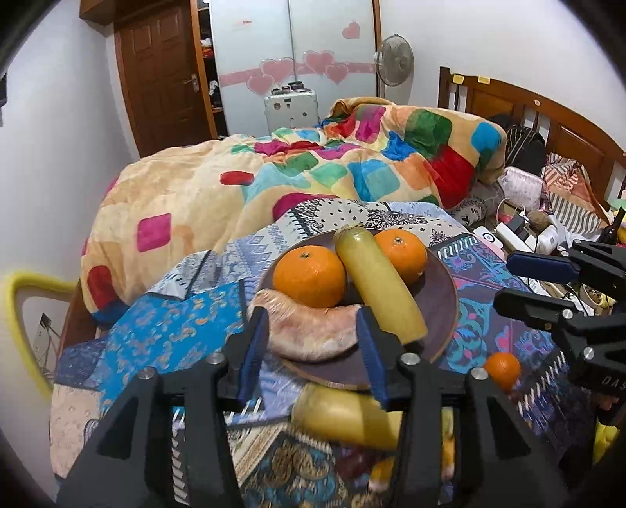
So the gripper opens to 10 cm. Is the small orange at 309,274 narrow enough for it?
yes
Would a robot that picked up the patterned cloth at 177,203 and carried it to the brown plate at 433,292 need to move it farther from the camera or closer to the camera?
closer
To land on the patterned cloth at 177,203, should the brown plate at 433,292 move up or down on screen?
up
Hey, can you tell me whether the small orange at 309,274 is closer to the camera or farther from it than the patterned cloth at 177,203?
closer
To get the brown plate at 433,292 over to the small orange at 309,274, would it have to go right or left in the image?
left
